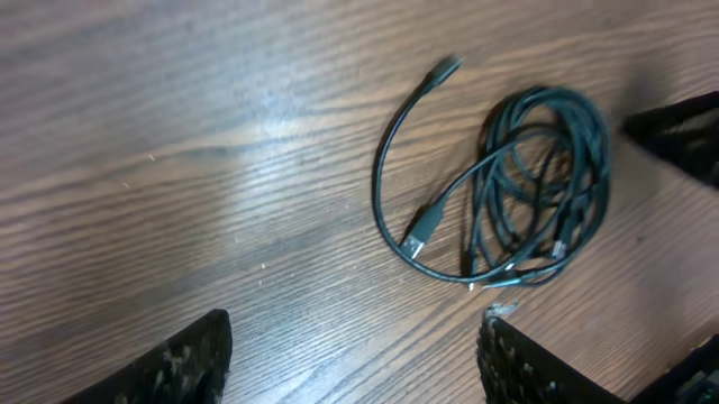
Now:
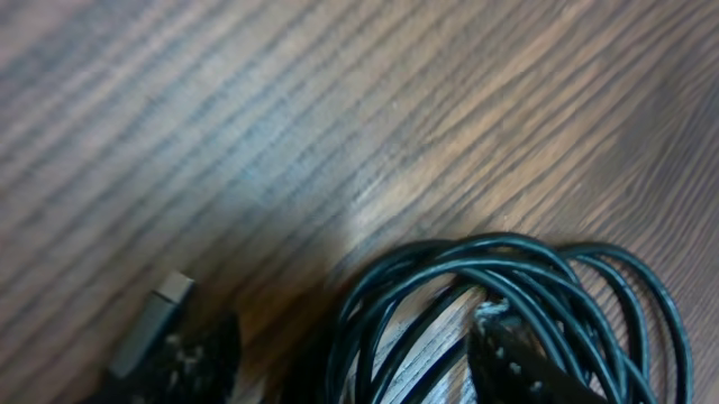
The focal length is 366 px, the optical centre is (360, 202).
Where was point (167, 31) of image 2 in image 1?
out of view
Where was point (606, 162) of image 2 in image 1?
[547, 117]
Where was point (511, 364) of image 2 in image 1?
on the gripper
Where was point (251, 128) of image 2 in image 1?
[416, 16]
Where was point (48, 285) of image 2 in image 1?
[324, 34]
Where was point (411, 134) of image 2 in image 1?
[474, 55]
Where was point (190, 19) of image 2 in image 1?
out of view
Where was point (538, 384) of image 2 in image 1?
on the gripper
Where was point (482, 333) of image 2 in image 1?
on the gripper
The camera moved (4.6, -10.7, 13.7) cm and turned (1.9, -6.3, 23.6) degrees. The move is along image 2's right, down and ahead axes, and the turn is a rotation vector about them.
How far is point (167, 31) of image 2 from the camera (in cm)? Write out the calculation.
In image 1: out of view, so can't triangulate
Estimated depth ≈ 10.8 cm
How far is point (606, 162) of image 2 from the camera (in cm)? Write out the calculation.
In image 1: (547, 117)
Lens distortion: small
With the camera's turn undone = (547, 117) rotated by (-1.9, 6.3, -23.6) degrees = (546, 46)
Disparity in y = 46 − 162 = -116 px
Pixels from centre = 46 − 202 = -156 px
Depth = (focal length × move down − pixels from centre × move ahead) / disparity = (366 × (-10.7) − (-156) × 13.7) / (-116) = (-3916.2 − (-2137.2)) / (-116) = -1779 / (-116) = 15.3 cm
